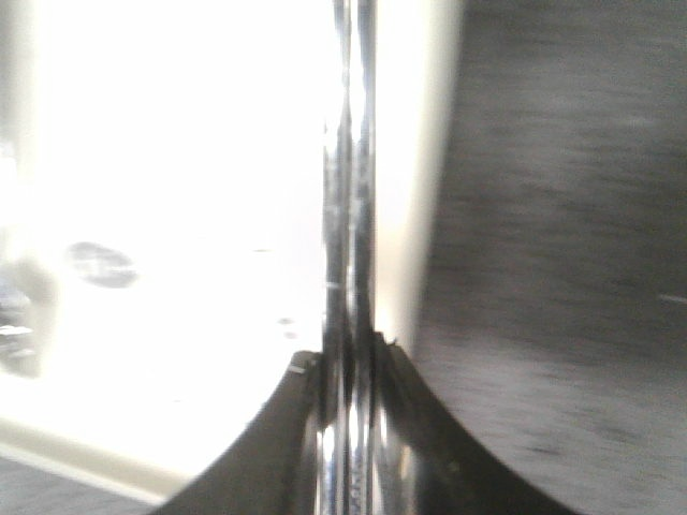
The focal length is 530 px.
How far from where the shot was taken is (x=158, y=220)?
0.633ft

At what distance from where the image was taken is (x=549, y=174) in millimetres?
167

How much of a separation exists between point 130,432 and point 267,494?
173 mm

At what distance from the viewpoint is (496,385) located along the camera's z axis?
0.601ft

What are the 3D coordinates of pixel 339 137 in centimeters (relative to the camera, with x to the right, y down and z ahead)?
(0.0, -2.3, 11.2)

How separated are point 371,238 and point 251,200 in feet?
0.26

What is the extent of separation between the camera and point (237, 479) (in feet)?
0.23

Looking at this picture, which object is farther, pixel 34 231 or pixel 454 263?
pixel 34 231

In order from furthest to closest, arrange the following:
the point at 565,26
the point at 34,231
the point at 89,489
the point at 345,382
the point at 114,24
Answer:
the point at 89,489 > the point at 34,231 > the point at 114,24 > the point at 565,26 > the point at 345,382

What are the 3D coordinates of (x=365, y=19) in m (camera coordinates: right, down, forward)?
(0.008, -0.070, 0.166)

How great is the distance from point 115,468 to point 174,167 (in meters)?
0.12

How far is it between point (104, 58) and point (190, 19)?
0.112ft

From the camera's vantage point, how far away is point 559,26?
0.522ft

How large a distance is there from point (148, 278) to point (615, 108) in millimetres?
168

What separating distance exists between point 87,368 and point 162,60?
0.12m

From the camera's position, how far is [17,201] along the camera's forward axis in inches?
7.91

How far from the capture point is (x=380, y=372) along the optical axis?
0.327ft

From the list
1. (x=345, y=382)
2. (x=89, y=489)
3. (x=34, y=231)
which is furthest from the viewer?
(x=89, y=489)

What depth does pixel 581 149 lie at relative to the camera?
16.4 cm

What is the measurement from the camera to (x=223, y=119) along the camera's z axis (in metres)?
0.18

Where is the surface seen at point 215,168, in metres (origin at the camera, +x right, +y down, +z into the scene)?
(-0.044, -0.027, 0.186)

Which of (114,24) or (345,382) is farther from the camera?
(114,24)

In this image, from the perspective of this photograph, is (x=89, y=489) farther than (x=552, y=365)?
Yes
